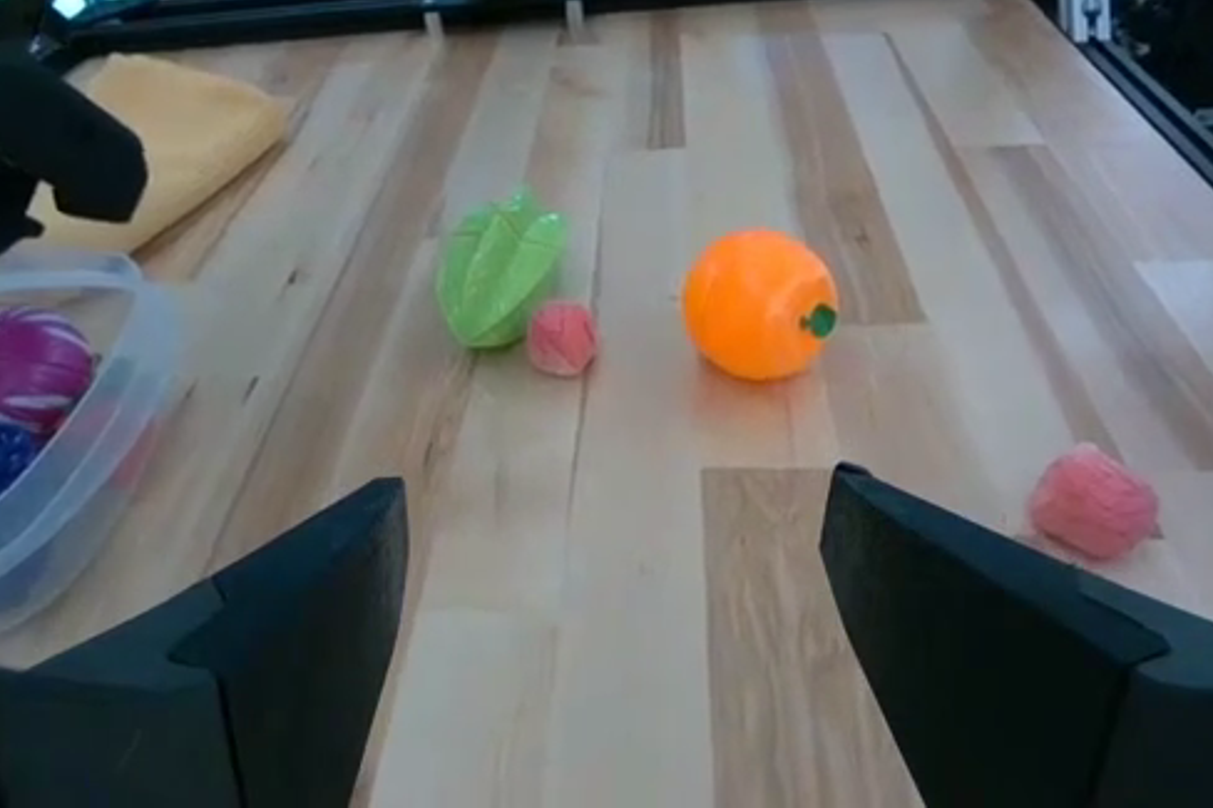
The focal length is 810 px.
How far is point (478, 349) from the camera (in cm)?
34.5
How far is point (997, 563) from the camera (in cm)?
7.6
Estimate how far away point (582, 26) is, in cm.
61.0
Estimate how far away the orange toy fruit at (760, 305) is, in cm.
28.8
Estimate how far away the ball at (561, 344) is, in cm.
31.7
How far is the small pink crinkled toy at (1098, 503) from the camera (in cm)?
23.0
